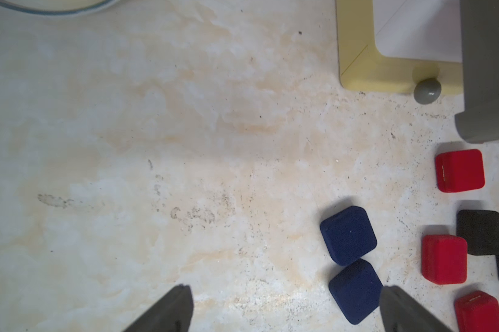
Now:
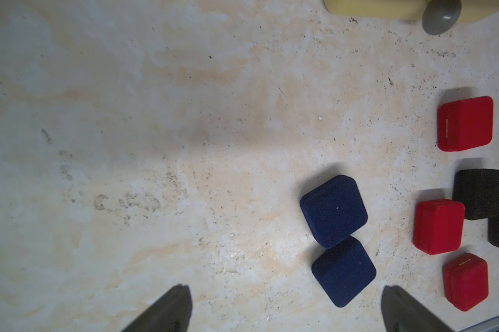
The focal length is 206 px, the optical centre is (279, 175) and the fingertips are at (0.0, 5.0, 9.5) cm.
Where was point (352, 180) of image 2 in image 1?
[363, 210]
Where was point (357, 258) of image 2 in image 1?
[368, 278]
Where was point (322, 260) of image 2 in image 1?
[338, 278]
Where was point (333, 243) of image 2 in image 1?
[346, 262]
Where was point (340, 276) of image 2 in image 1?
[353, 293]
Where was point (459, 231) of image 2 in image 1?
[463, 264]
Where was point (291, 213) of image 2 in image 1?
[312, 234]
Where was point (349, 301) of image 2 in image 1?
[362, 319]
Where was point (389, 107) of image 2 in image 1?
[392, 155]
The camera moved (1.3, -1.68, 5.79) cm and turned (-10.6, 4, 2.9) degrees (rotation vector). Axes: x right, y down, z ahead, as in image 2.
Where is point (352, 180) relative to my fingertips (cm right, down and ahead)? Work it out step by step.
Same point in image 1: (363, 210)
Lens distortion: small, but non-square pixels can throw off triangulation
Depth ≈ 20.1 cm
Right of the camera = (x - centre x) · depth / focal length = (352 - 279) · 20.1 / 206 = 7.1 cm
Down from the camera = (y - centre y) · depth / focal length = (180 - 175) · 20.1 / 206 = 0.5 cm
From the fingertips = (right, down, depth) - fingertips = (7.1, 0.5, 20.1) - (0.0, 5.0, 9.5) = (7.1, -4.5, 10.6) cm
Would the fingertips close on that exact spot? no
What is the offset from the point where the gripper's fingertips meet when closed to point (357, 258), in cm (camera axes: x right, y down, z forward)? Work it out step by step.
Same point in image 1: (368, 278)
Lens distortion: small
With the camera's turn undone = (368, 278) rotated by (10.6, -4, -2.9) degrees = (350, 228)
Disparity in y = 228 - 258 = -30 px
Pixels from centre = 228 - 175 = 53 px
Depth = (focal length · move down - pixels from centre · move ahead) / disparity = (206 · (-1.68) - 53 · 5.79) / (-30) = (-346.08 - 306.87) / (-30) = -652.95 / (-30) = 21.8 cm
Right of the camera ≈ 8.2 cm
Down from the camera ≈ 8.2 cm
From the fingertips = (right, down, depth) - fingertips = (8.2, 8.2, 21.8) - (0.0, 5.0, 9.5) = (8.2, 3.2, 12.3) cm
Would the fingertips close on that exact spot? no
